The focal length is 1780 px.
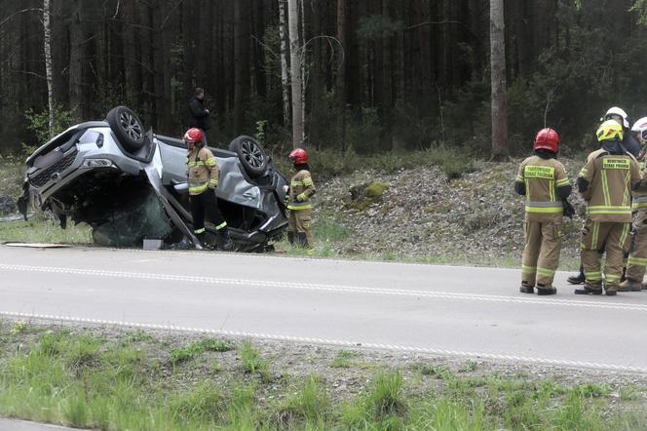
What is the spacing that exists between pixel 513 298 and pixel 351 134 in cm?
4651

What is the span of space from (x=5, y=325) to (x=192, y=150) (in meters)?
11.9

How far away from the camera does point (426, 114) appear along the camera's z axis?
2781 inches

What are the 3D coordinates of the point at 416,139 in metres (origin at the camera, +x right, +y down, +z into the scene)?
(3.48, -2.83, 66.56)

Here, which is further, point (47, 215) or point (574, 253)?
point (47, 215)

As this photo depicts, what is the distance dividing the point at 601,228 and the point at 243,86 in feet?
187

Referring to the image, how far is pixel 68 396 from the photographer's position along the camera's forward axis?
11883mm

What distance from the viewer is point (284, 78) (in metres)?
61.6

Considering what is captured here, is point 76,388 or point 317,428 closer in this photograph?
point 317,428

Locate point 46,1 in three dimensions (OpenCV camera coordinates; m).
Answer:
(-8.81, -6.79, 56.50)

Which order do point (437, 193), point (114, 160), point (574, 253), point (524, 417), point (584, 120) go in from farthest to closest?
point (584, 120)
point (437, 193)
point (574, 253)
point (114, 160)
point (524, 417)

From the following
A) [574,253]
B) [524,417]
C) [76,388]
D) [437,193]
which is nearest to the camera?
[524,417]

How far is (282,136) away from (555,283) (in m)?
42.6

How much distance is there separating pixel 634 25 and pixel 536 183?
43060mm

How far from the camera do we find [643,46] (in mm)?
56062

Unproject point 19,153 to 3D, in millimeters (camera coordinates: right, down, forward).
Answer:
(-13182, -2687, 77250)

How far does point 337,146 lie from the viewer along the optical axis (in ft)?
203

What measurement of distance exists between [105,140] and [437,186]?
1699cm

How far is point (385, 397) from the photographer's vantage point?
11.0 m

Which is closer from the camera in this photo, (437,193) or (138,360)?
(138,360)

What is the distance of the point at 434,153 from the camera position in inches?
1850

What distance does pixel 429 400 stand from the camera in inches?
434

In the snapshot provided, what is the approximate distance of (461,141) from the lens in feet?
201
